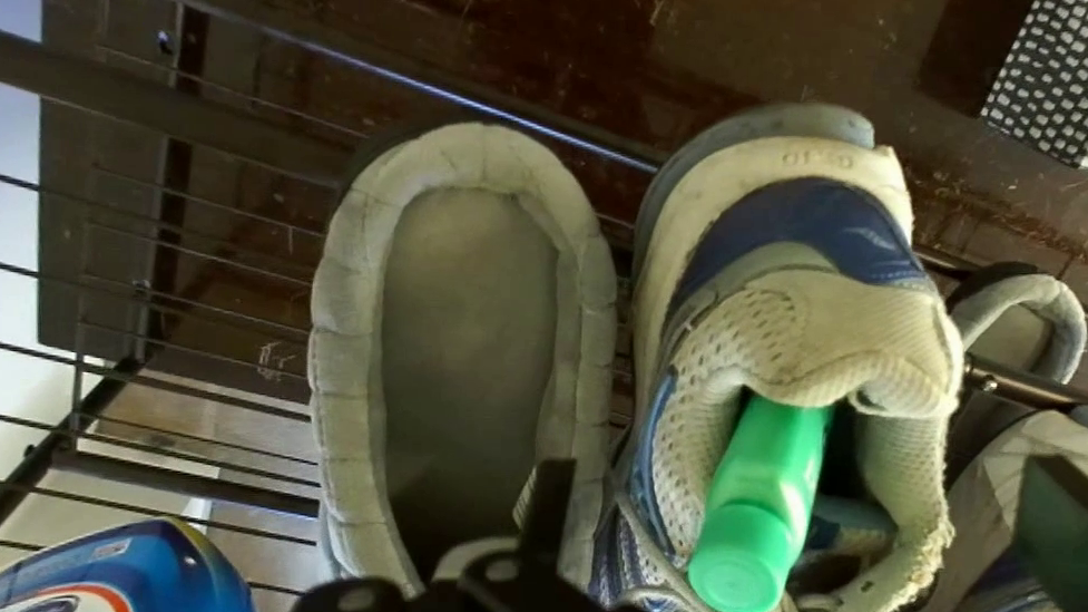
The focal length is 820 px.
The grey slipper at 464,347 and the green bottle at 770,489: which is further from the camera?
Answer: The grey slipper
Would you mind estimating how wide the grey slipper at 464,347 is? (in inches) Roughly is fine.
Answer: 3 inches
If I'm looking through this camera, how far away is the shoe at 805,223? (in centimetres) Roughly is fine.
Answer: 20 centimetres
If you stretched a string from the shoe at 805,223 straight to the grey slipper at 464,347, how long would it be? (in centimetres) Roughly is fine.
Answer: 11 centimetres
